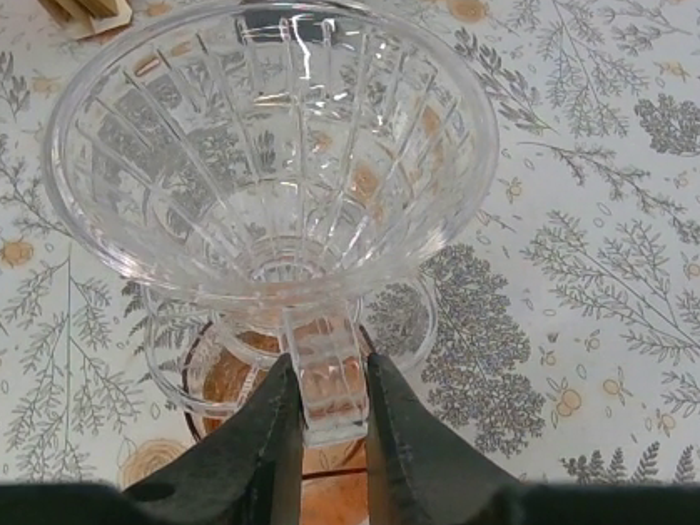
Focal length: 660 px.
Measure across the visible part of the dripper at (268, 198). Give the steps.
True size: about 9.6 cm
Opposite edges: (177, 302), (418, 29)
Size in pixels = sqrt((418 - 177)^2 + (302 - 29)^2) = 364 px
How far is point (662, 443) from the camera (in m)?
0.35
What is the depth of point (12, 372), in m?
0.38
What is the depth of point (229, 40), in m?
0.18
